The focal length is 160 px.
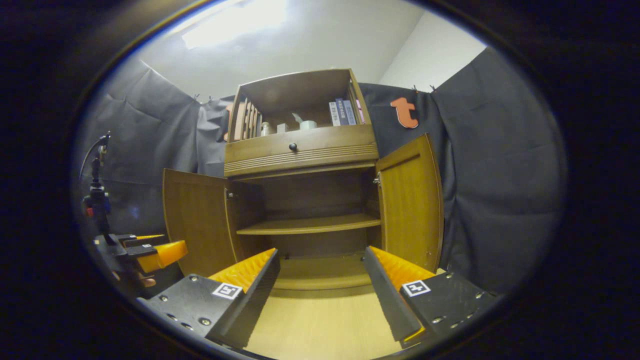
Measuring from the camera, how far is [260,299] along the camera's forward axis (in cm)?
7.0

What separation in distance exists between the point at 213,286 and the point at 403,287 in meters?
0.103

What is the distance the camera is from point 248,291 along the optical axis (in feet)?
0.211

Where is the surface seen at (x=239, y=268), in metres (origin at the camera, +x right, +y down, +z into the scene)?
(-0.058, 0.068, 0.088)

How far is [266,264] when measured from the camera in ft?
0.332

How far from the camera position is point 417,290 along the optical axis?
5.4 centimetres

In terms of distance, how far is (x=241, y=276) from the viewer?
0.078m

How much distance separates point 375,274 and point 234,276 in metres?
0.101

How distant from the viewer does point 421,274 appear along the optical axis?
0.073 metres

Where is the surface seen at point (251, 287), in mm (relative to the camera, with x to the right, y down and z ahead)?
(-41, 69, 68)

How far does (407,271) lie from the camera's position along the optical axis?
0.265 feet

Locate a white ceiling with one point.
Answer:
[310, 45]

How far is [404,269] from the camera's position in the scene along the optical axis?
0.085 metres
